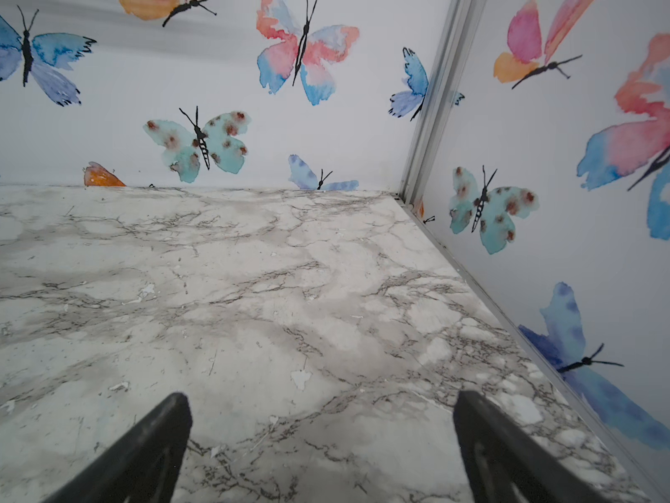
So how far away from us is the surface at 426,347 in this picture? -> Approximately 259 mm.
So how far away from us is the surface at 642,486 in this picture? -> Approximately 205 mm.
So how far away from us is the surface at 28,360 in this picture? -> Approximately 187 mm.
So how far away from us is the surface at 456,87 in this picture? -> Approximately 443 mm.
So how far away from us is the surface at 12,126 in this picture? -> Approximately 342 mm.
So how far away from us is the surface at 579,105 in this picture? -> Approximately 296 mm.
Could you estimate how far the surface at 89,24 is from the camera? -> Approximately 318 mm.
